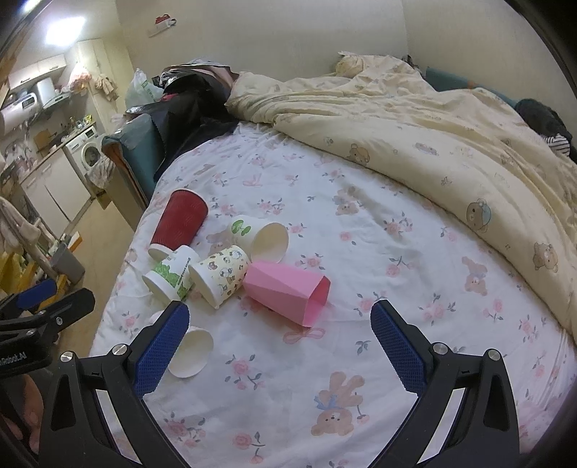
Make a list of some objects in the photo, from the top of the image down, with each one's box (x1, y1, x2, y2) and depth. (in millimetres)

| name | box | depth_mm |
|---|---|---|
| white plastic bag | [125, 68, 163, 109] | 788 |
| black jacket | [127, 70, 239, 181] | 810 |
| white plastic bag | [110, 113, 127, 132] | 699 |
| red paper cup | [148, 189, 208, 262] | 374 |
| white paper cup | [228, 215, 289, 263] | 305 |
| white paper cup | [189, 245, 250, 309] | 264 |
| white paper cup | [142, 246, 200, 306] | 275 |
| pink paper cup | [243, 261, 330, 327] | 229 |
| white paper cup | [149, 311, 214, 378] | 233 |

